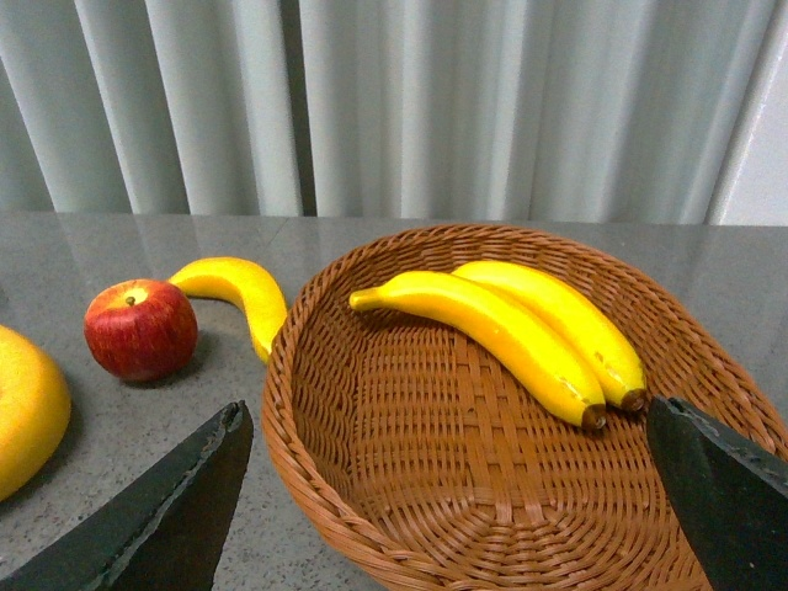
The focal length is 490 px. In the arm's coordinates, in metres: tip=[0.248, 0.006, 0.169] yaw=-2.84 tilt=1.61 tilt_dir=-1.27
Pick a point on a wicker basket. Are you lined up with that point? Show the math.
Wicker basket: at (422, 462)
Where the gripper would land if lowered vertically: below the image
Gap right in the image ≈ 0.004 m
Gap up in the image ≈ 0.124 m
Image right, in the arm's axes = (cos(yaw), sin(yaw)) = (cos(-2.84), sin(-2.84)) = (-0.955, -0.297)
Image up, in the arm's axes = (-sin(yaw), cos(yaw)) = (0.297, -0.955)
Move = gap right × image right + gap up × image up = 0.004 × (-0.955, -0.297) + 0.124 × (0.297, -0.955) = (0.033, -0.120) m
Target = tip + move = (0.248, 0.006) + (0.033, -0.120) = (0.281, -0.114) m
Length of the move = √(0.033² + (-0.120)²) = 0.124 m
Lined up (within 0.02 m)? 0.124 ≥ 0.02, so no
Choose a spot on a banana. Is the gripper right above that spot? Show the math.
Banana: at (523, 344)
Where the gripper would land if lowered vertically: below the image
Gap right in the image ≈ 0.074 m
Gap up in the image ≈ 0.194 m
Image right, in the arm's axes = (cos(yaw), sin(yaw)) = (cos(-2.84), sin(-2.84)) = (-0.955, -0.297)
Image up, in the arm's axes = (-sin(yaw), cos(yaw)) = (0.297, -0.955)
Move = gap right × image right + gap up × image up = 0.074 × (-0.955, -0.297) + 0.194 × (0.297, -0.955) = (-0.013, -0.207) m
Target = tip + move = (0.248, 0.006) + (-0.013, -0.207) = (0.235, -0.201) m
Length of the move = √((-0.013)² + (-0.207)²) = 0.207 m
Lined up (within 0.02 m)? 0.207 ≥ 0.02, so no
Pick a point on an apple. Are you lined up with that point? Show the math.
Apple: at (140, 320)
Where the gripper would land if lowered vertically: below the image
Gap right in the image ≈ -0.179 m
Gap up in the image ≈ 0.203 m
Image right, in the arm's axes = (cos(yaw), sin(yaw)) = (cos(-2.84), sin(-2.84)) = (-0.955, -0.297)
Image up, in the arm's axes = (-sin(yaw), cos(yaw)) = (0.297, -0.955)
Move = gap right × image right + gap up × image up = -0.179 × (-0.955, -0.297) + 0.203 × (0.297, -0.955) = (0.231, -0.141) m
Target = tip + move = (0.248, 0.006) + (0.231, -0.141) = (0.479, -0.135) m
Length of the move = √(0.231² + (-0.141)²) = 0.271 m
Lined up (within 0.02 m)? 0.271 ≥ 0.02, so no
